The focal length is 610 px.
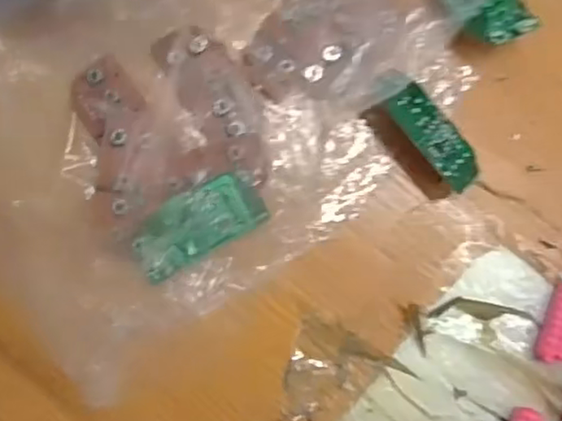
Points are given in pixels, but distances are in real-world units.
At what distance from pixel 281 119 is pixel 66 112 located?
9.6 centimetres

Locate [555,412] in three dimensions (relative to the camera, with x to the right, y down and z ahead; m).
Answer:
(0.114, 0.086, 0.281)

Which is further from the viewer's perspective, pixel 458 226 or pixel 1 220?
pixel 458 226

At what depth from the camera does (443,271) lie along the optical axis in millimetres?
285

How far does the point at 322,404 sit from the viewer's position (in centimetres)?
26.9

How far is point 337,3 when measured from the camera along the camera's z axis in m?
0.288

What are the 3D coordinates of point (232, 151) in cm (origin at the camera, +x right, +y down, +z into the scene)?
(-2.2, -2.6, 27.0)

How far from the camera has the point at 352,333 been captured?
0.275m

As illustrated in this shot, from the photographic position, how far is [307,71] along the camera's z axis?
11.13 inches

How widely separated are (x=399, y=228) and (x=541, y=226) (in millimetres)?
62

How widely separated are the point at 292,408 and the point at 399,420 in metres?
0.046

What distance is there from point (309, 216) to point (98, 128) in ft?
0.333

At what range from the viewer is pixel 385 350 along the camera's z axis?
27.5cm

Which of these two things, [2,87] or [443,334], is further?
[443,334]

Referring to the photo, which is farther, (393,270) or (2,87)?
(393,270)

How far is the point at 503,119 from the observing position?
0.974 feet

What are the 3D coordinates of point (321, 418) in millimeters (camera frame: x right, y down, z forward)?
(17, 89, 268)

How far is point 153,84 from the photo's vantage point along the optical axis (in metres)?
0.274

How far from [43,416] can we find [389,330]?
0.153 meters

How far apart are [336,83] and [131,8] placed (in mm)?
99

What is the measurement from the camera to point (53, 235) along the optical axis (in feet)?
0.826
